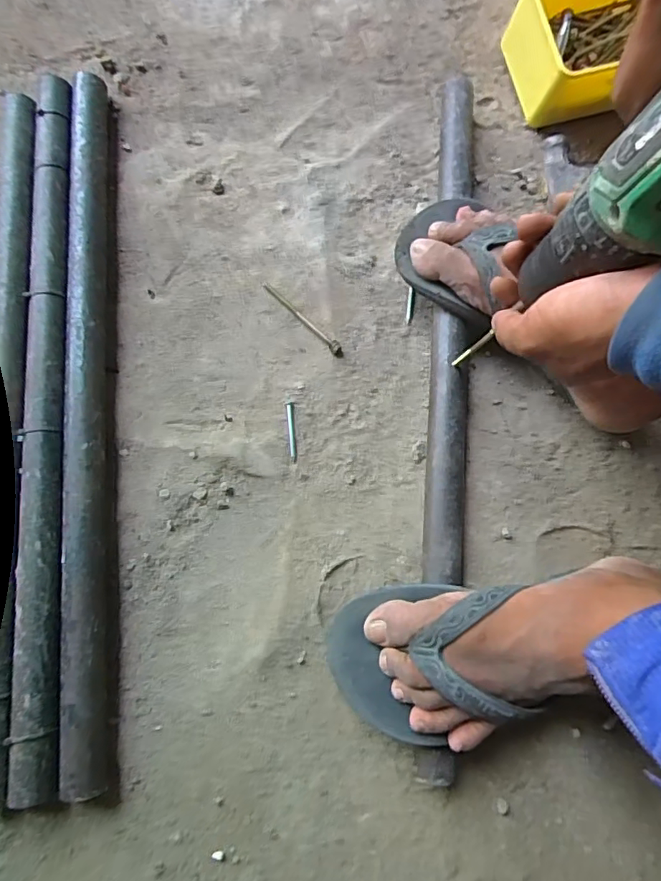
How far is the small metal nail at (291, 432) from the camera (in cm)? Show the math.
Endpoints: (289, 401), (293, 463)
Real size: about 5.3 cm
Size in pixels = sqrt((293 - 289)^2 + (463 - 401)^2) = 62 px
Focal length: about 520 px
Distance from the camera = focal length * real size / size in pixels = 520 * 5.3 / 62 = 44.5 cm
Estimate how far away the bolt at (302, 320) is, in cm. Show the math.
Endpoints: (267, 284), (343, 357)
Real size: about 9.3 cm
Size in pixels = sqrt((343 - 267)^2 + (357 - 284)^2) = 105 px
Distance from the camera = focal length * real size / size in pixels = 520 * 9.3 / 105 = 46.1 cm
